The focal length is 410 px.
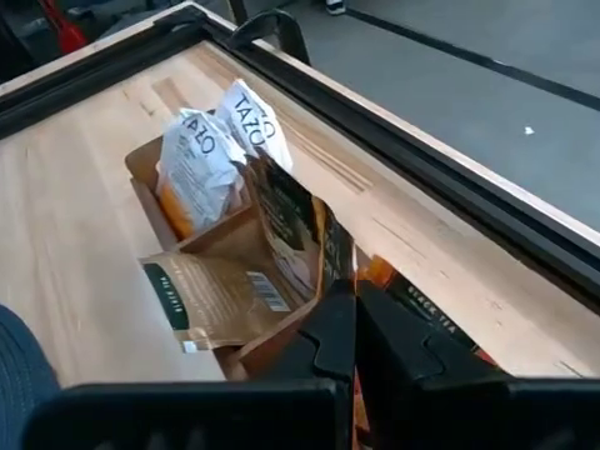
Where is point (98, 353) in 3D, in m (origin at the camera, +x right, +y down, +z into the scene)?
(-0.120, 0.076, 0.245)

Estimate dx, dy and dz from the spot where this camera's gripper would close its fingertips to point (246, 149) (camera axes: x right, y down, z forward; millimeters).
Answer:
(-44, -60, 112)

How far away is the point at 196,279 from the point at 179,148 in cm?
9.2

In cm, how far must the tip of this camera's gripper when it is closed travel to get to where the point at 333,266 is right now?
4.3

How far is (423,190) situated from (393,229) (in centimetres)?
3.7

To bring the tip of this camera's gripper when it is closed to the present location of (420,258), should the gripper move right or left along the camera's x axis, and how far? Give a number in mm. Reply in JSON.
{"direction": "right", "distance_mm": 54}

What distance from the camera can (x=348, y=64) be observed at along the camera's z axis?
2.158 metres

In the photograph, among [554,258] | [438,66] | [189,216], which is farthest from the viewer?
[438,66]

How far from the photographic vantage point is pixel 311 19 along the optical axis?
2.707 meters

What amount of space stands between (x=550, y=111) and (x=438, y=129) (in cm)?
42.5

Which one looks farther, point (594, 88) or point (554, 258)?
point (594, 88)

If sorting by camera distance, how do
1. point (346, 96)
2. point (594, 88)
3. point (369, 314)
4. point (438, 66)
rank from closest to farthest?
point (369, 314), point (346, 96), point (594, 88), point (438, 66)

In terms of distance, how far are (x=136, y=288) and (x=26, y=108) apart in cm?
34.6

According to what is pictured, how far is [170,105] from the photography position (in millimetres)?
438

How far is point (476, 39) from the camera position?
2.001 metres

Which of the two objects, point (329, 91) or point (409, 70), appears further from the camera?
point (409, 70)

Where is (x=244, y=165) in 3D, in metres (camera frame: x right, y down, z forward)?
(-0.028, -0.030, 0.206)

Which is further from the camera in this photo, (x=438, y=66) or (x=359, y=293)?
(x=438, y=66)

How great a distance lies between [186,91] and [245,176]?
0.943ft

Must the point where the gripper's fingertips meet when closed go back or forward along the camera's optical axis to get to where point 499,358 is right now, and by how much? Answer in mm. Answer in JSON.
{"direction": "forward", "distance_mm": 75}

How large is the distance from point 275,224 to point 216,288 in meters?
0.040

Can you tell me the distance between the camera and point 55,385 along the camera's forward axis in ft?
0.772

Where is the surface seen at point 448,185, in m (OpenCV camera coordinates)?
(0.091, -0.024, 0.243)

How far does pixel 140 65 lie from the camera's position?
1.689ft

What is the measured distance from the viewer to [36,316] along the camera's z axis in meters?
0.278

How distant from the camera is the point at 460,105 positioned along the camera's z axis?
167.3 centimetres

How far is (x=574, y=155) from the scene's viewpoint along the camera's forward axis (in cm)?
133.7
